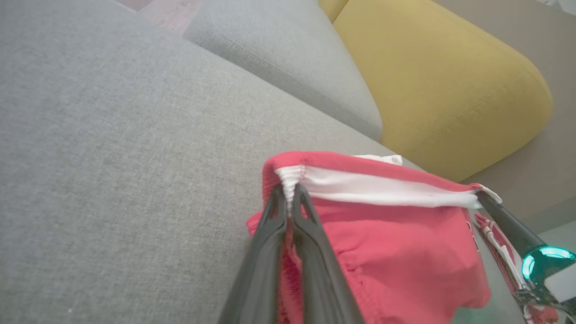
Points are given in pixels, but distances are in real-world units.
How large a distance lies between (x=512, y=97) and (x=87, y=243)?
0.764 m

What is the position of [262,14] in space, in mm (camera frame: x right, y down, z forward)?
(-63, -384, 528)

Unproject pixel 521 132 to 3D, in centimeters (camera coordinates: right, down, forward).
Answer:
(62.7, -10.4, 55.9)

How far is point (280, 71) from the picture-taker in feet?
1.542

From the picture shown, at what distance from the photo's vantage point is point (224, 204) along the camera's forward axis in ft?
0.500

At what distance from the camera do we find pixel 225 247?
136 millimetres

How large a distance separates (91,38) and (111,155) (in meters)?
0.133

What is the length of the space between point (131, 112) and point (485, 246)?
22.54 inches

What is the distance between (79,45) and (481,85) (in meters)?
0.727

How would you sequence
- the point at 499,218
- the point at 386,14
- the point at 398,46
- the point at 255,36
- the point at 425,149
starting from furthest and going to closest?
the point at 386,14 → the point at 398,46 → the point at 425,149 → the point at 255,36 → the point at 499,218

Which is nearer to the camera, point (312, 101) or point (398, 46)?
point (312, 101)

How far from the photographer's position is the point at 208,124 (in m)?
0.189

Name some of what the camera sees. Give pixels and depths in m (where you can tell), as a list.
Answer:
- garment [396,252]
- yellow back cushion [441,86]: 0.584 m

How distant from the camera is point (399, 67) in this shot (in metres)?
0.734

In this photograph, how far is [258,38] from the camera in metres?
0.455

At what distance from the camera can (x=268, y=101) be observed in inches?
10.81

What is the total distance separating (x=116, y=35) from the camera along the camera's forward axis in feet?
0.661

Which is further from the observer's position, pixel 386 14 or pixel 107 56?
pixel 386 14
